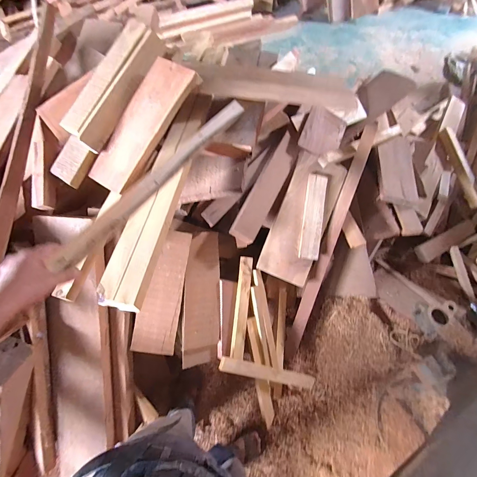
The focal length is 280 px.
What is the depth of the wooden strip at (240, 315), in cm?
110.3
